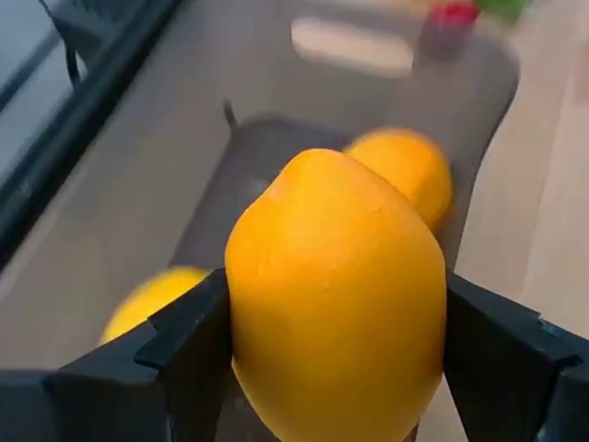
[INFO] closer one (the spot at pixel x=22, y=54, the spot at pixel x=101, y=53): the spot at pixel x=101, y=53
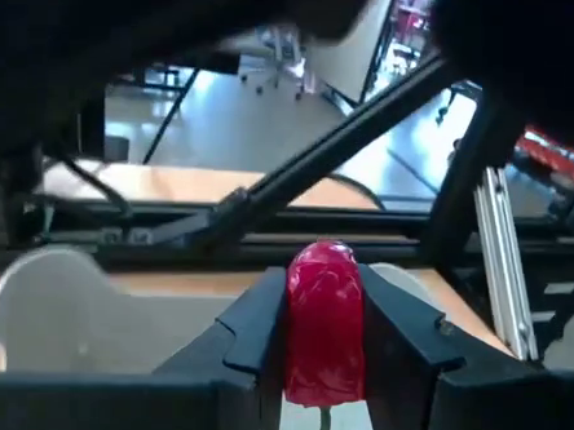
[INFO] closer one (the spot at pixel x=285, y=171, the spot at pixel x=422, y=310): the spot at pixel x=422, y=310
